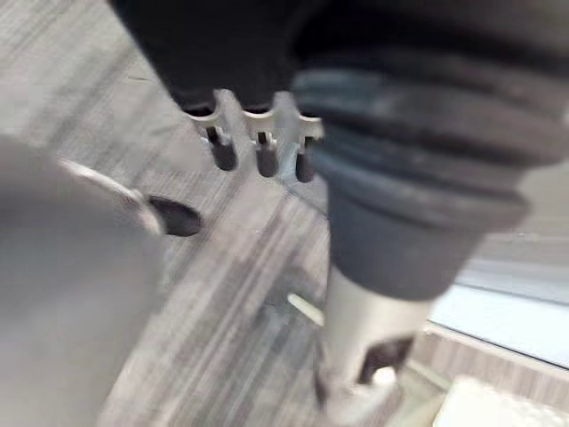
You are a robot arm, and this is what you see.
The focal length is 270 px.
please estimate depth for the point at (364, 256)
(Unit: centimeters) Answer in a sentence. The point at (364, 256) lies at roughly 8.8 centimeters from the camera.
please estimate depth for the point at (65, 147)
(Unit: centimeters) Answer in a sentence. The point at (65, 147) lies at roughly 47.7 centimeters from the camera.
please estimate depth for the point at (199, 259)
(Unit: centimeters) Answer in a sentence. The point at (199, 259) lies at roughly 57.6 centimeters from the camera.
please estimate depth for the point at (220, 386)
(Unit: centimeters) Answer in a sentence. The point at (220, 386) lies at roughly 59.3 centimeters from the camera.
please estimate depth for the point at (36, 279)
(Unit: centimeters) Answer in a sentence. The point at (36, 279) lies at roughly 14.0 centimeters from the camera.
please estimate depth for the point at (396, 178)
(Unit: centimeters) Answer in a sentence. The point at (396, 178) lies at roughly 6.9 centimeters from the camera.
Depth estimate for the point at (364, 321), please. (Unit: centimeters) Answer in a sentence. The point at (364, 321) is at a depth of 10.4 centimeters.
If you stretched a string from the point at (396, 178) straight to the point at (364, 321), how long would it be? (Unit: centimeters) Answer in a sentence. From the point at (396, 178) to the point at (364, 321) it is 6.1 centimeters.
